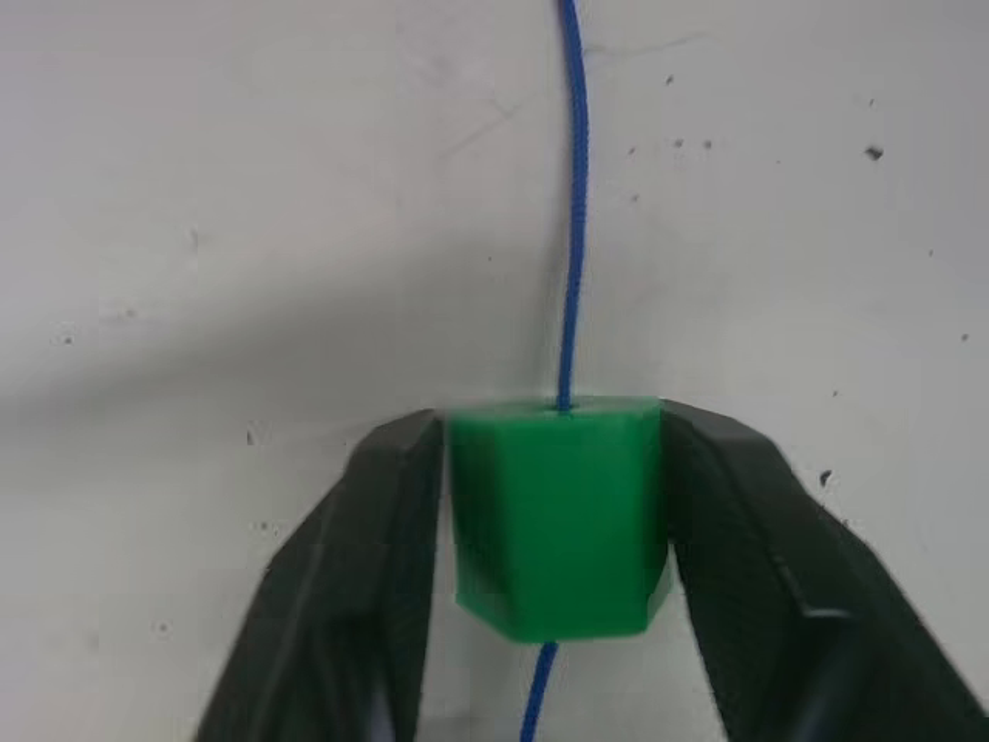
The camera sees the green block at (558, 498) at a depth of 8 centimeters.
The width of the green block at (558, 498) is 3 centimeters.
